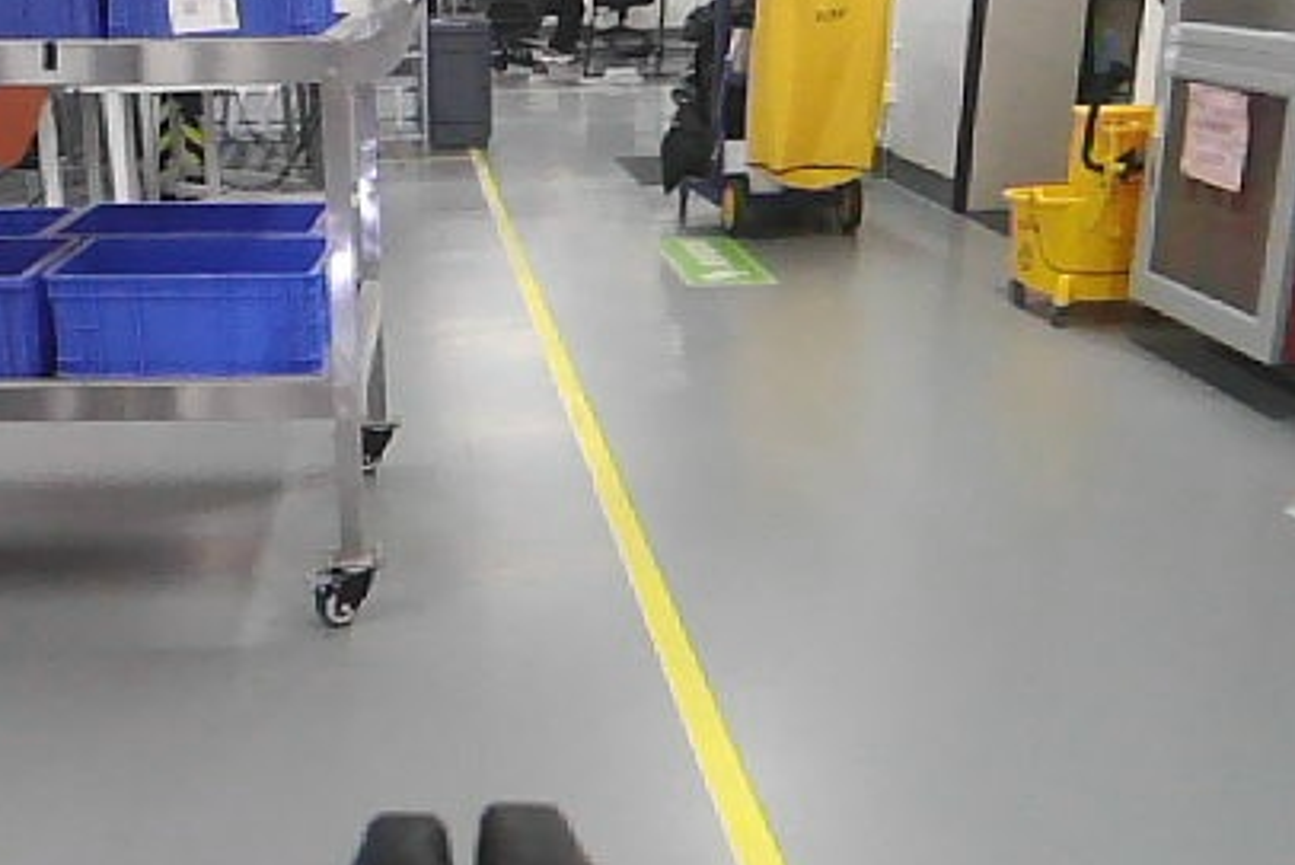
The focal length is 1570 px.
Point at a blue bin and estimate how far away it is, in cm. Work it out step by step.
Pixel: (199, 304)
Edges: (52, 306), (330, 306)
Apparent size = 330 − 52 = 278 px
True size ≈ 41.4 cm
Depth = focal length × true size ÷ apparent size = 1570 × 41.4 ÷ 278 = 233.8 cm
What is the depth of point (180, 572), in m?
2.63
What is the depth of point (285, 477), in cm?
307.3
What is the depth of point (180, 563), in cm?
267.3
